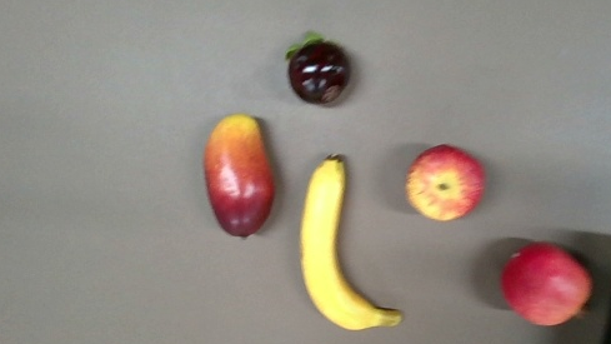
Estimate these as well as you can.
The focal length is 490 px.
Suppose the apple and a cup placed at the exact middle of the image trade positions. Which way does the apple travel, left or right? Answer: left
On a centred gripper, which side is a bumper pad against the apple least needed, right or left? Answer: left
A scan reads the image's pixels row by row starting from the bottom. Which does it reach first, the apple or the banana? Answer: the banana
